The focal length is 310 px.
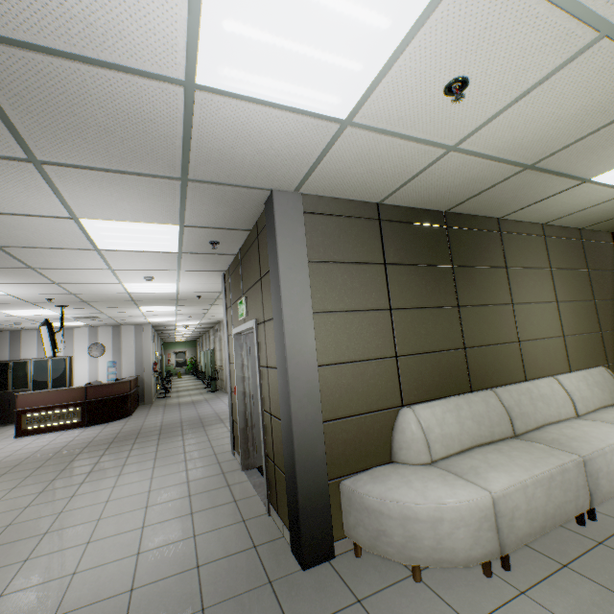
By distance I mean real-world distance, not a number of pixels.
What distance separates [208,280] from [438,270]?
174 inches

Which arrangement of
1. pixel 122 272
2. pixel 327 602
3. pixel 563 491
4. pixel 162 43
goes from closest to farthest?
pixel 162 43
pixel 327 602
pixel 563 491
pixel 122 272

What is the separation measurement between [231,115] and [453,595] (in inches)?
140

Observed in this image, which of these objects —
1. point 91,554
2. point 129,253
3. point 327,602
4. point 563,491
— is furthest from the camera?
point 129,253

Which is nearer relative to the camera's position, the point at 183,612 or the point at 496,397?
the point at 183,612

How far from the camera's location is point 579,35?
1611 mm

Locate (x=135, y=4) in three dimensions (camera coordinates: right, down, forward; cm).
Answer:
(-72, -127, 129)

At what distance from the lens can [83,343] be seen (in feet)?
39.6

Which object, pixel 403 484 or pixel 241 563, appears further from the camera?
pixel 241 563

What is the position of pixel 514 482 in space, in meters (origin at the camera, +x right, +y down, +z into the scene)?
(1.65, 1.39, 2.44)

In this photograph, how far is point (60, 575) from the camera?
8.87ft

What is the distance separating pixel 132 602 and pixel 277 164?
3.58 meters

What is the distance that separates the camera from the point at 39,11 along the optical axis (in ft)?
4.21

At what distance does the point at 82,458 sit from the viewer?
6.07 metres

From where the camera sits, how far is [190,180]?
2.65m

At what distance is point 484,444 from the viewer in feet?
10.5

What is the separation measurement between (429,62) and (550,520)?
3.44 metres

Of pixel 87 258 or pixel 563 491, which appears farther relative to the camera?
pixel 87 258

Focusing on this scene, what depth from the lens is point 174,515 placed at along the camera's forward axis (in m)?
3.55

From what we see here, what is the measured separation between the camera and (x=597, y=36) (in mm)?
1646

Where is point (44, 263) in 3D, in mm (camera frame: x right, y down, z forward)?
(-3726, -620, 4359)

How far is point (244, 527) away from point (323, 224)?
127 inches

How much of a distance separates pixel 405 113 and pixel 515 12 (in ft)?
2.28
